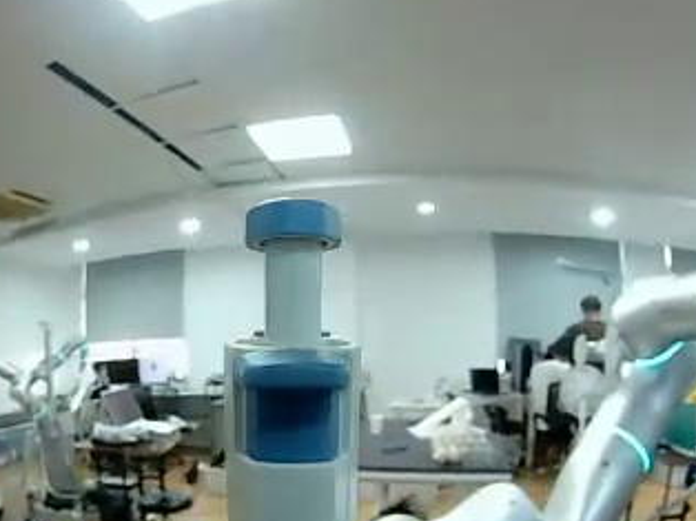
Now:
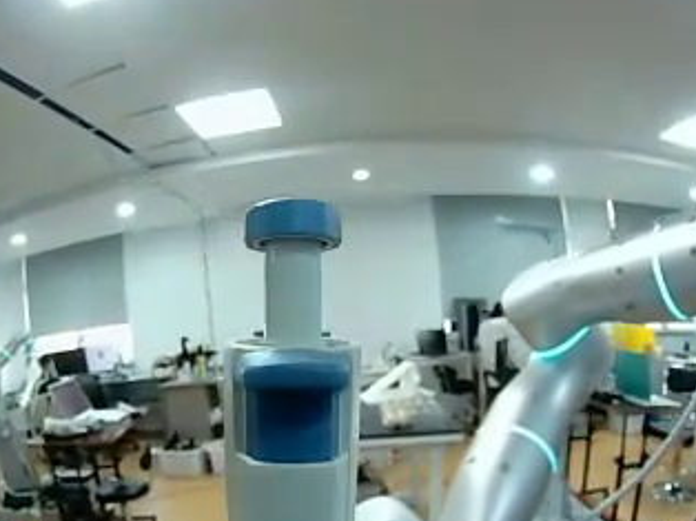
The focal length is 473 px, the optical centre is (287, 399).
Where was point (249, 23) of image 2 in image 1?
[322, 48]
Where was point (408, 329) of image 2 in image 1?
[463, 366]
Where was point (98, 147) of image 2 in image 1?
[168, 161]
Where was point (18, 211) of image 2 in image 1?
[84, 217]
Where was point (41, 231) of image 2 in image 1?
[104, 239]
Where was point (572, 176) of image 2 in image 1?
[632, 220]
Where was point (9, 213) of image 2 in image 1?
[75, 219]
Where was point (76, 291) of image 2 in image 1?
[134, 302]
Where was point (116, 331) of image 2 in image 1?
[171, 345]
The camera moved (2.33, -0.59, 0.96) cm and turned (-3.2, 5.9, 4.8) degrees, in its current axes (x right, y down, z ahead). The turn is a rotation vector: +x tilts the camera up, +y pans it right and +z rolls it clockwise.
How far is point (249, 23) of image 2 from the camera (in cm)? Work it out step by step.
In image 1: (322, 48)
Lens distortion: too large to triangulate
Depth: about 167.4 cm
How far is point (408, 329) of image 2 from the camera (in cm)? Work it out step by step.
In image 1: (463, 366)
Lens distortion: too large to triangulate
Depth: about 507.2 cm
